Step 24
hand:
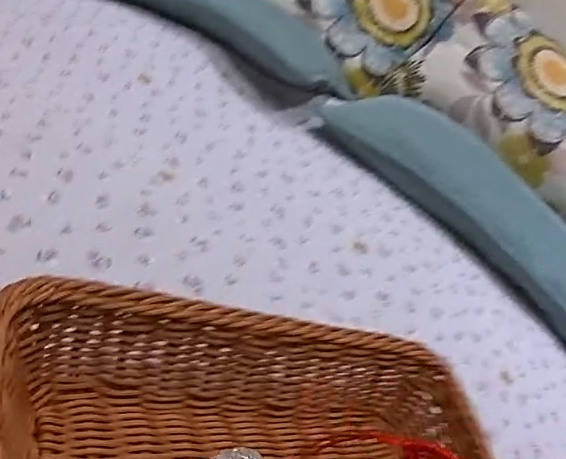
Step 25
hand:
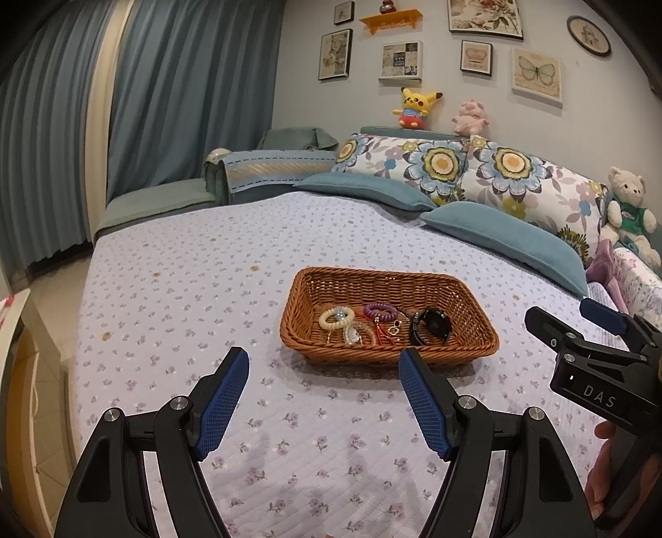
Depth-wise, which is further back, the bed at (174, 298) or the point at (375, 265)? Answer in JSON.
{"answer": "point at (375, 265)"}

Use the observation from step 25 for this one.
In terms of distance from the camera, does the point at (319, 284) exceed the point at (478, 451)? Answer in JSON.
{"answer": true}

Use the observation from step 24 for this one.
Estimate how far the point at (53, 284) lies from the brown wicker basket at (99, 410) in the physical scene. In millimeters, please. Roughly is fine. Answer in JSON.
{"answer_mm": 70}

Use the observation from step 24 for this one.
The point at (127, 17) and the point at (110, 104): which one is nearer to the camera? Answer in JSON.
{"answer": "point at (110, 104)"}

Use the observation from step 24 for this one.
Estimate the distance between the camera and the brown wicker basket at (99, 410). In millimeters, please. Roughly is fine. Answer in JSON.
{"answer_mm": 227}

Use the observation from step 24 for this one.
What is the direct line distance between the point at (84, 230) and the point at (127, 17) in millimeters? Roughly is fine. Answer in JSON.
{"answer_mm": 539}

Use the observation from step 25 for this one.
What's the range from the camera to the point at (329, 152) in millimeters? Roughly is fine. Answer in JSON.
{"answer_mm": 1434}

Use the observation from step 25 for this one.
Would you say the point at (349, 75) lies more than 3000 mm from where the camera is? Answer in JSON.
{"answer": false}

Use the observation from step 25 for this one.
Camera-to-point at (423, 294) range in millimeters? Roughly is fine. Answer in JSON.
{"answer_mm": 425}

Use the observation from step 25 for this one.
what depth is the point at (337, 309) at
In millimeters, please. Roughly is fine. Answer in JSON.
{"answer_mm": 383}

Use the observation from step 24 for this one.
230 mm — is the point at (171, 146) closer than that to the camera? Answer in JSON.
{"answer": false}

